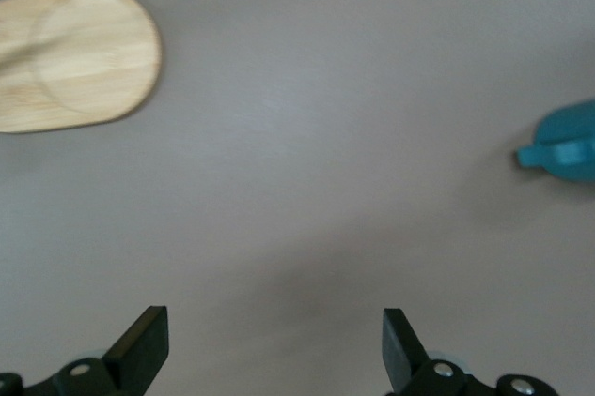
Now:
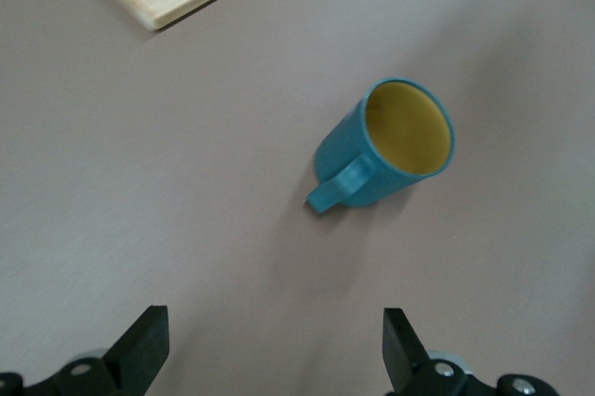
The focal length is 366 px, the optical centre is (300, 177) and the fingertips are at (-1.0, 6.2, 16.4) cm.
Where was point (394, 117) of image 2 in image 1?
out of view
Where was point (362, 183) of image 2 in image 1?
[575, 160]
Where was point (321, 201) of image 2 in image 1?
[530, 159]
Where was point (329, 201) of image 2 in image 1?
[536, 161]
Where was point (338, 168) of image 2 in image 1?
[559, 139]
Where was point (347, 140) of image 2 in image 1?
[585, 119]
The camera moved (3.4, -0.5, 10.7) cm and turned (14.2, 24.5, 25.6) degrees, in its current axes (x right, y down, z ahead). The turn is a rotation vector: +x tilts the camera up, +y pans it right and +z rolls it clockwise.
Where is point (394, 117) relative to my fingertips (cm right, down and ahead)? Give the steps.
Same point in image 1: out of view, so can't triangulate
Depth by eye ≈ 30.9 cm
Right of the camera = (x − centre x) × depth / focal length = (394 − 300) × 30.9 / 366 = 7.9 cm
Down from the camera = (y − centre y) × depth / focal length = (117 − 177) × 30.9 / 366 = -5.1 cm
From the fingertips = (right, down, depth) − fingertips = (7.9, -5.1, 30.9) − (-1.0, 6.2, 16.4) = (8.9, -11.3, 14.5) cm
Between the fingers? no
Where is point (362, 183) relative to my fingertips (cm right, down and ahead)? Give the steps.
Same point in image 1: (575, 160)
Lens distortion: small, but the point shifts too little to triangulate reliably
Depth by eye ≈ 25.8 cm
Right of the camera = (x − centre x) × depth / focal length = (362 − 300) × 25.8 / 366 = 4.4 cm
Down from the camera = (y − centre y) × depth / focal length = (183 − 177) × 25.8 / 366 = 0.4 cm
From the fingertips = (right, down, depth) − fingertips = (4.4, 0.4, 25.8) − (-1.0, 6.2, 16.4) = (5.4, -5.8, 9.4) cm
Between the fingers? no
